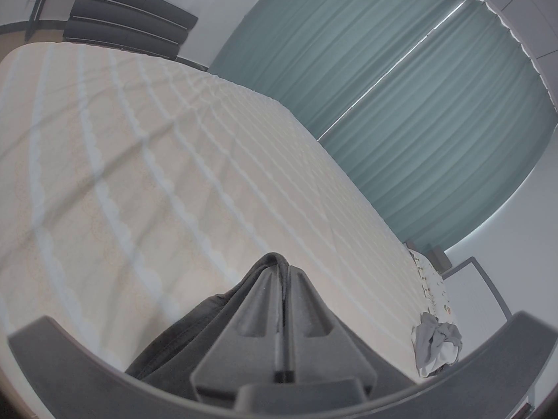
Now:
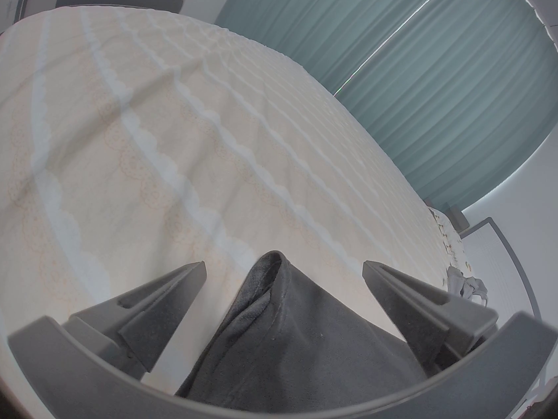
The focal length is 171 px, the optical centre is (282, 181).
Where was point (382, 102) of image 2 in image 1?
[365, 147]
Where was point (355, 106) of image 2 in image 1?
[338, 151]
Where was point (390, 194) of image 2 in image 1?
[355, 244]
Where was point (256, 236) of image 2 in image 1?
[184, 293]
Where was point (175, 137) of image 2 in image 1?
[133, 207]
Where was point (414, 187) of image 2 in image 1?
[396, 229]
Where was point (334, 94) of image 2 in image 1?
[317, 138]
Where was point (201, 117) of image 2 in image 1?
[158, 186]
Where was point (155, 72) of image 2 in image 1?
[128, 138]
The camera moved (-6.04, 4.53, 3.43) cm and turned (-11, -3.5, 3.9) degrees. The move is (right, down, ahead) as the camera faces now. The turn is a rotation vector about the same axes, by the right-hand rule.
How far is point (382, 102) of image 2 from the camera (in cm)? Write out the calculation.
In image 1: (365, 147)
Lens distortion: too large to triangulate
Depth ≈ 124.0 cm
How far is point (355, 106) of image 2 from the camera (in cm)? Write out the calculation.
In image 1: (338, 151)
Lens distortion: too large to triangulate
Depth ≈ 135.2 cm
